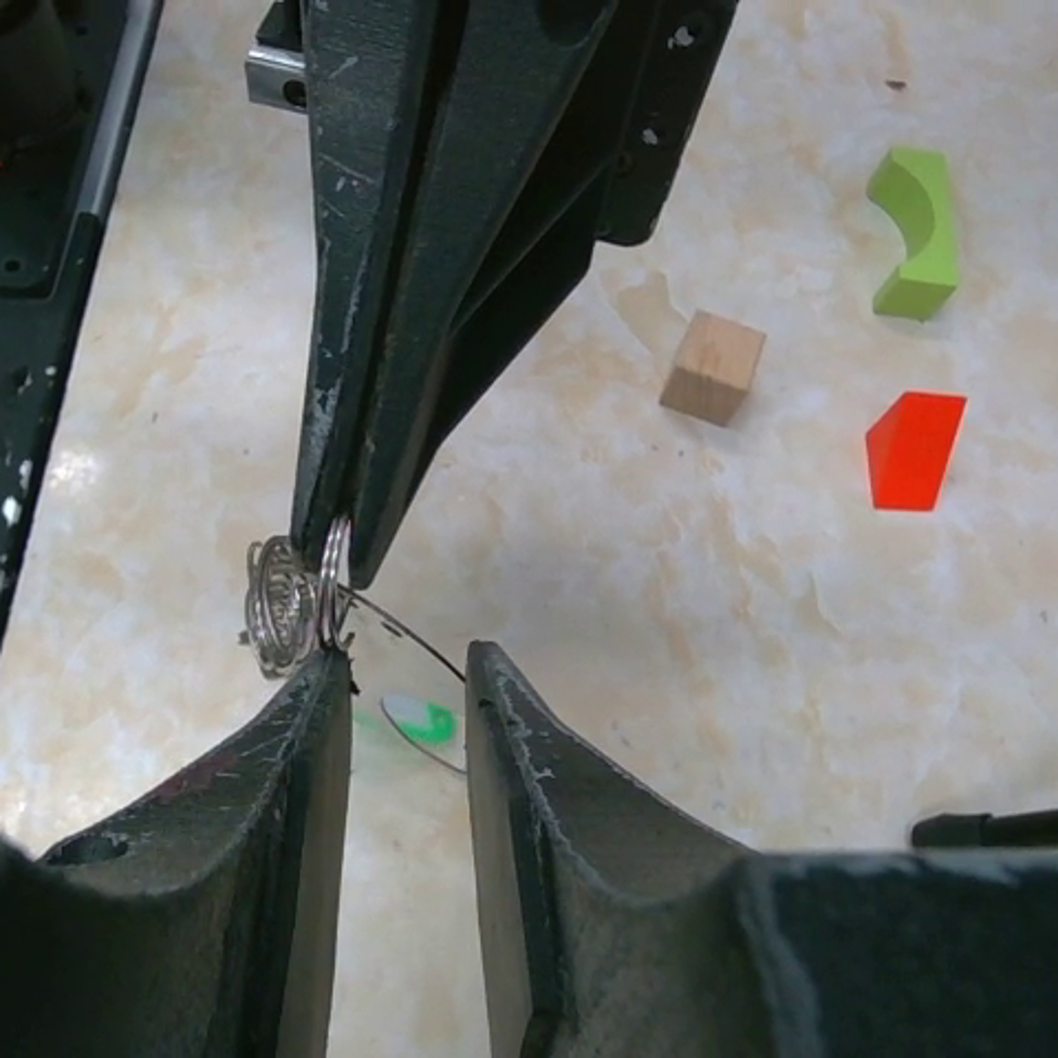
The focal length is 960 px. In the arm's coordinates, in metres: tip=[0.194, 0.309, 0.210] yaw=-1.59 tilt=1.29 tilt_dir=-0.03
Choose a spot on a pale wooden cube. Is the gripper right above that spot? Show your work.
Pale wooden cube: pixel (715, 364)
Where the gripper would land: (378, 828)
Error right in the picture: about 0.126 m
Error up in the picture: about 0.172 m
Picture right, in the arm's axes = (cos(yaw), sin(yaw)) = (cos(-1.59), sin(-1.59)) = (-0.019, -1.000)
Picture up, in the arm's axes = (-sin(yaw), cos(yaw)) = (1.000, -0.019)
Move = error right * picture right + error up * picture up = 0.126 * (-0.019, -1.000) + 0.172 * (1.000, -0.019) = (0.170, -0.129) m
New position = tip + move = (0.194, 0.309) + (0.170, -0.129) = (0.364, 0.180) m
Distance to move = sqrt(0.170^2 + (-0.129)^2) = 0.213 m
Lined up (within 0.02 m)? 0.213 >= 0.02, so no
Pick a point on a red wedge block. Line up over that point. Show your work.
Red wedge block: pixel (913, 446)
Where the gripper would land: (378, 828)
Error right in the picture: about 0.206 m
Error up in the picture: about 0.145 m
Picture right, in the arm's axes = (cos(yaw), sin(yaw)) = (cos(-1.59), sin(-1.59)) = (-0.019, -1.000)
Picture up, in the arm's axes = (-sin(yaw), cos(yaw)) = (1.000, -0.019)
Move = error right * picture right + error up * picture up = 0.206 * (-0.019, -1.000) + 0.145 * (1.000, -0.019) = (0.141, -0.209) m
New position = tip + move = (0.194, 0.309) + (0.141, -0.209) = (0.335, 0.100) m
Distance to move = sqrt(0.141^2 + (-0.209)^2) = 0.252 m
Already lined up (within 0.02 m)? 0.252 >= 0.02, so no
